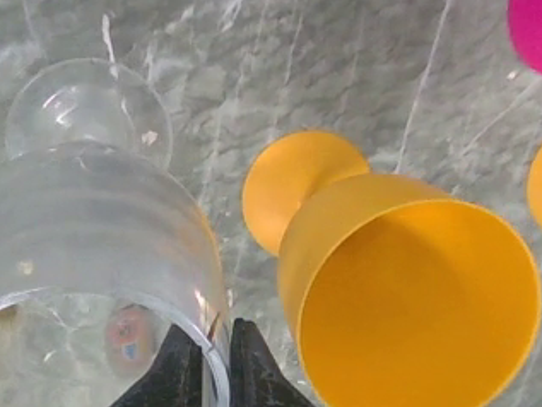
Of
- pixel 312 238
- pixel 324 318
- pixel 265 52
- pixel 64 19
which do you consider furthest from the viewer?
pixel 265 52

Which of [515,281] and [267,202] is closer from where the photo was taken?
[515,281]

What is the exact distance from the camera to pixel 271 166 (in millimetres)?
365

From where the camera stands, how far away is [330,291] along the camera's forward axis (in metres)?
0.292

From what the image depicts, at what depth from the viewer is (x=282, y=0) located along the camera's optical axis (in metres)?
0.345

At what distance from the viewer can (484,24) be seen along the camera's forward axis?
370 mm

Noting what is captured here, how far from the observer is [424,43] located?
0.365 m

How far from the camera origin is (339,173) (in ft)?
1.219

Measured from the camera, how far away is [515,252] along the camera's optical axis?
223 mm

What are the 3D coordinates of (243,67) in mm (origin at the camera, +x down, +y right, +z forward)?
(-69, -15, 350)

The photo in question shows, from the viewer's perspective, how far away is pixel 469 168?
15.35 inches

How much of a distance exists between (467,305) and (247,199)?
148 millimetres

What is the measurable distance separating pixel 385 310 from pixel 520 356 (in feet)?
0.217

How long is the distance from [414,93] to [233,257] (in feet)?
0.437

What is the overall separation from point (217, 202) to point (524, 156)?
178mm

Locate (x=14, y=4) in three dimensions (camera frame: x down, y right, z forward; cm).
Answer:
(-9.6, -12.3, 32.0)

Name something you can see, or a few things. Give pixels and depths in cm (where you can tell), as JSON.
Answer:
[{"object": "clear wine glass", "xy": [67, 260]}, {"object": "orange goblet", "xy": [409, 303], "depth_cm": 27.9}]
